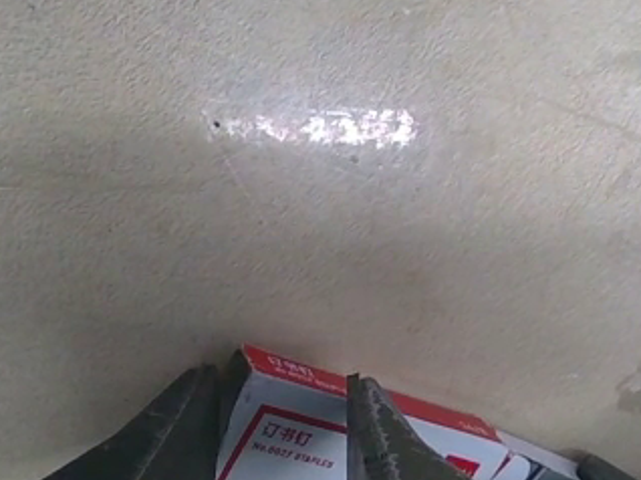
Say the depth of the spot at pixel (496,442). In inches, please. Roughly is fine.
approximately 7 inches
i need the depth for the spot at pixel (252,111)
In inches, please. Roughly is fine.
approximately 5 inches
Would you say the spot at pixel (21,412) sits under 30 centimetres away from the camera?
yes
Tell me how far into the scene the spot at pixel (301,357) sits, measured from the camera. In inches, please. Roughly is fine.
approximately 6 inches
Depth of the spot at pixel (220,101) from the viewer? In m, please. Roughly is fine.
approximately 0.13 metres
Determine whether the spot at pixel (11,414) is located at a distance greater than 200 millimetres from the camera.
no
